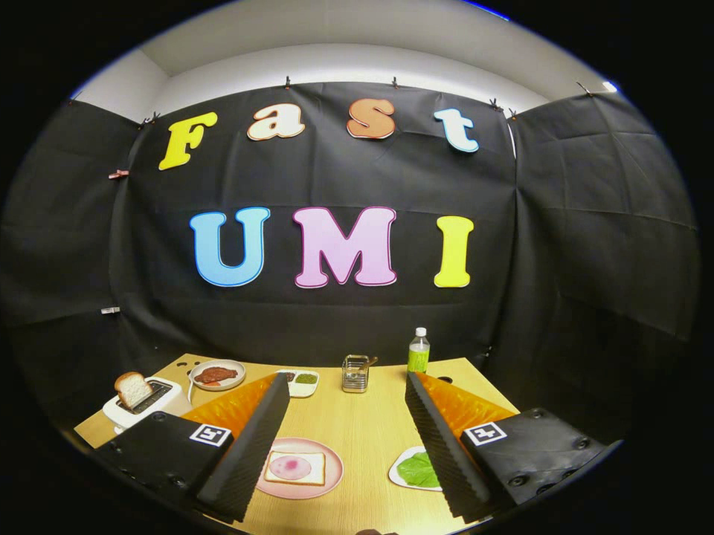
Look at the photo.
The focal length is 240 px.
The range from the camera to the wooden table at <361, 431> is 0.443 m.
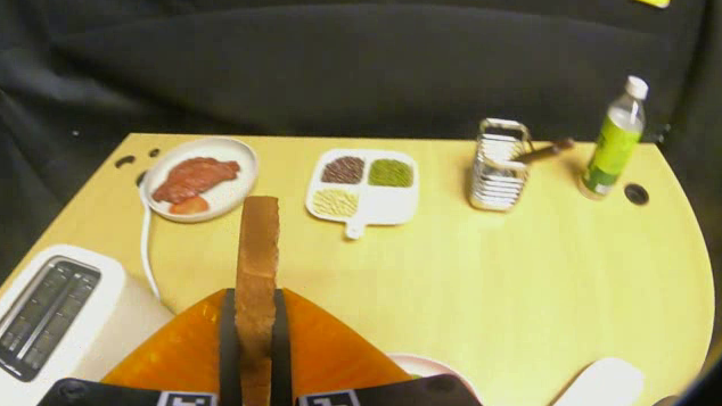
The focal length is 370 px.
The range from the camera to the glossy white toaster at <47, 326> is 0.204 m.
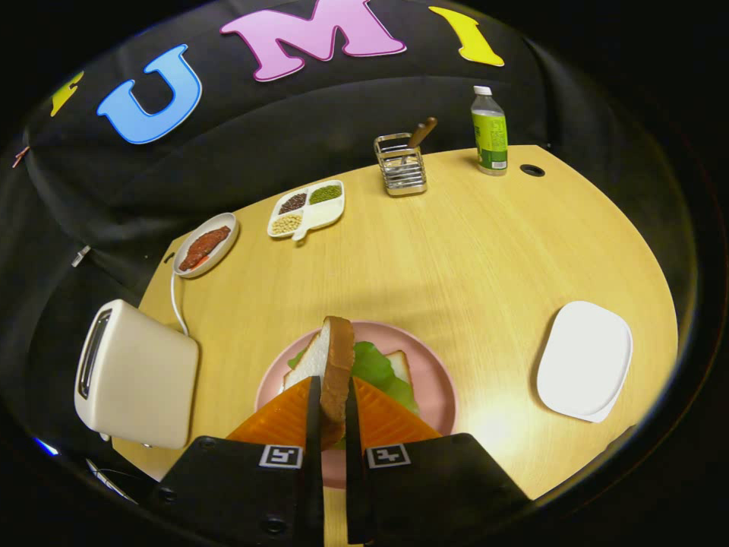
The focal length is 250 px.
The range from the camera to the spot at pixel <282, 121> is 0.452 m.
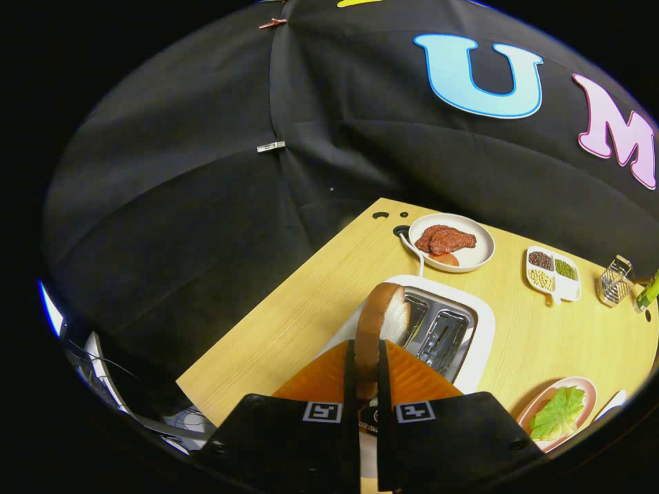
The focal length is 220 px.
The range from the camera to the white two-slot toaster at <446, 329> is 0.154 m.
